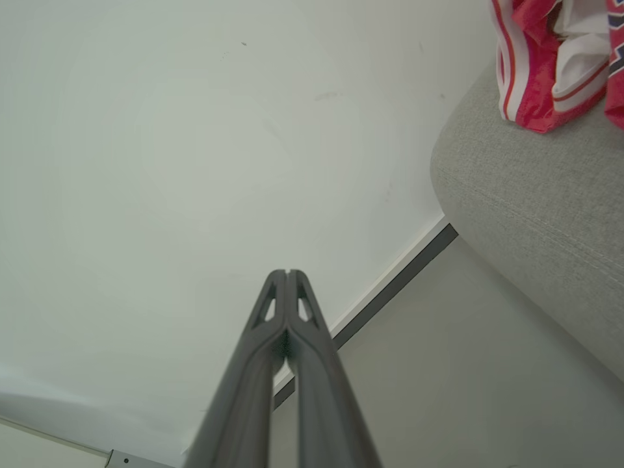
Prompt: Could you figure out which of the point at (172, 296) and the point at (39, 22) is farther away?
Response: The point at (172, 296) sits farther back.

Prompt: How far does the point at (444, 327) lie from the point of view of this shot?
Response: 0.651 m.

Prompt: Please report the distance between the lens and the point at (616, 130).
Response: It's roughly 0.207 m from the lens.

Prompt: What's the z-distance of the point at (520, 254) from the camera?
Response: Close to 0.275 m.

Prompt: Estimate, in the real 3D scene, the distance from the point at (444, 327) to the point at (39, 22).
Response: It comes to 0.900 m.

